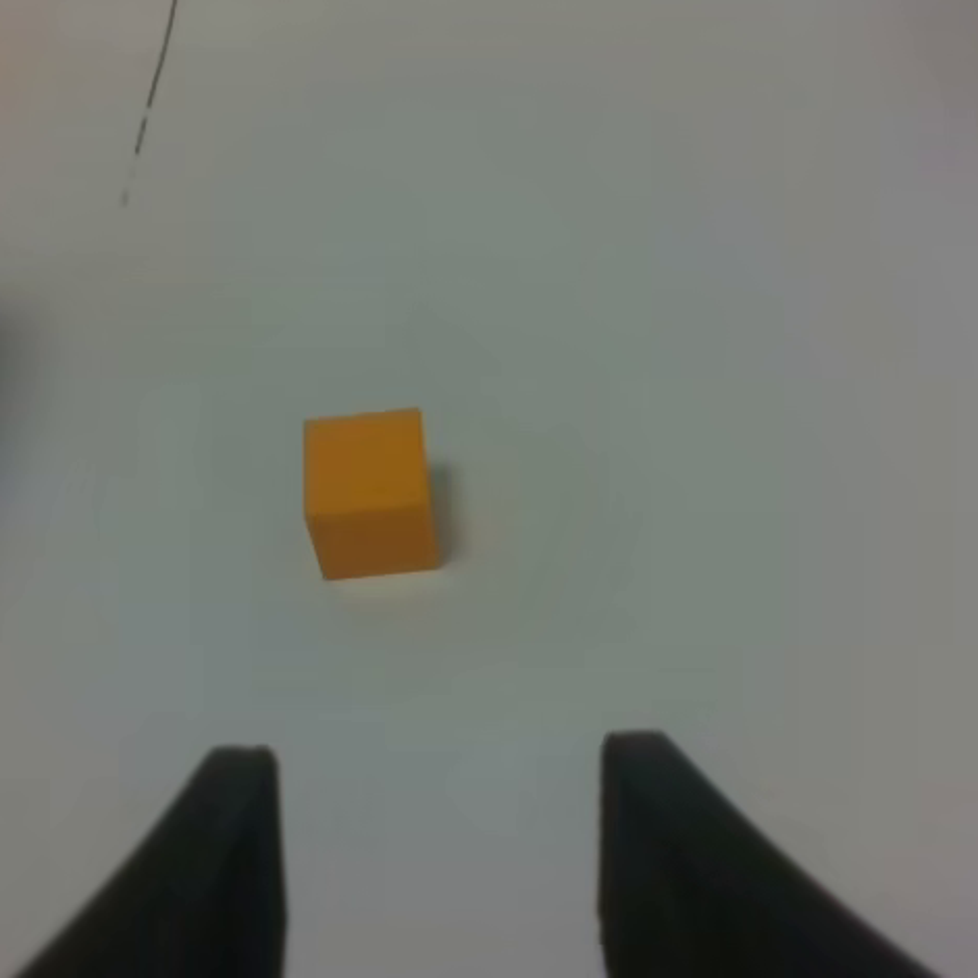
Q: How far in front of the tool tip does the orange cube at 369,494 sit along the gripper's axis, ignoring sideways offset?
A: About 26.0 centimeters.
